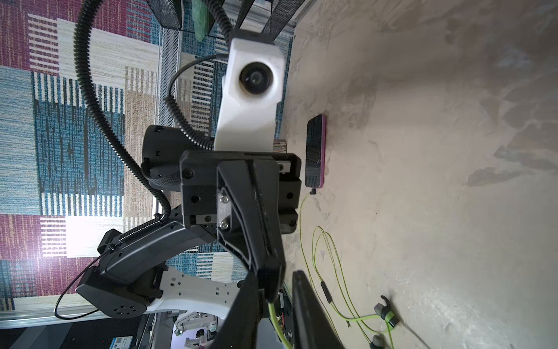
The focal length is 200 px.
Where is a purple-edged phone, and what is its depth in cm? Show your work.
Position in the image: (316, 124)
Edge pixels: (314, 187), (316, 116)
Size in the image = √((316 - 314)² + (187 - 116)²) = 71 px
Actual size ≈ 14.9 cm
Distance = focal length × actual size / size in the image = 200 × 14.9 / 71 = 42.0 cm
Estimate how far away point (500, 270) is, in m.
0.155
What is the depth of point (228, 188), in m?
0.125
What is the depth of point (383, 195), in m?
0.266
